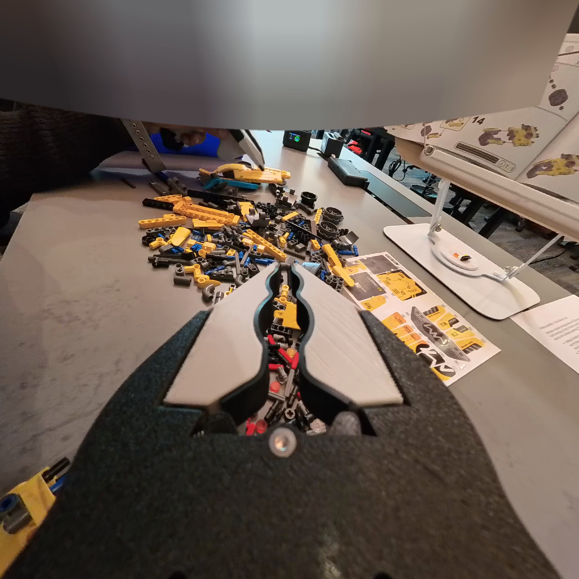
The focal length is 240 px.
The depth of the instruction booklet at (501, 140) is 267 millimetres.
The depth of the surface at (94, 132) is 308 millimetres.
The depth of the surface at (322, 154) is 721 millimetres.
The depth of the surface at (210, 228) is 321 millimetres.
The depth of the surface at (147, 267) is 254 millimetres.
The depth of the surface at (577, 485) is 188 millimetres.
